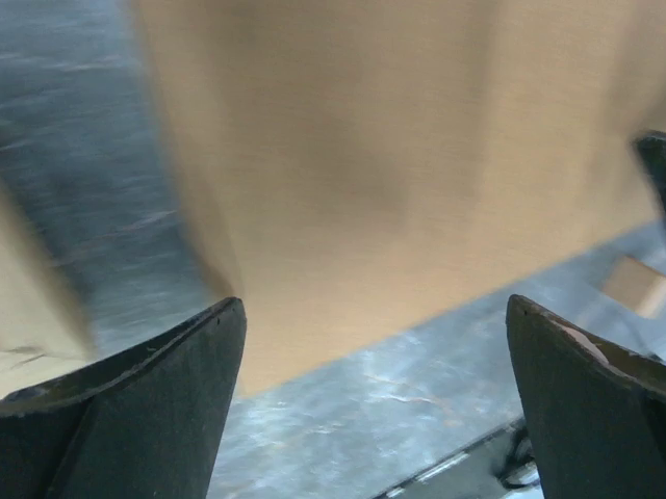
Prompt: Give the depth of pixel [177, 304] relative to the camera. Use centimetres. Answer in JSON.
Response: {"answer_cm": 15}

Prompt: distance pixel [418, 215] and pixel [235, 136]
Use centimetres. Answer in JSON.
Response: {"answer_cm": 8}

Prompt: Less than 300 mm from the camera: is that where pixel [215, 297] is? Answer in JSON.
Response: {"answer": true}

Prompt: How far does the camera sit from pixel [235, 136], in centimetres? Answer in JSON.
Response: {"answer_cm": 13}

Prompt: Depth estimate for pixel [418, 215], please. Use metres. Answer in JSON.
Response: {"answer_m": 0.18}

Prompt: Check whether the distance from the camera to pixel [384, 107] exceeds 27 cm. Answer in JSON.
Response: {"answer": false}

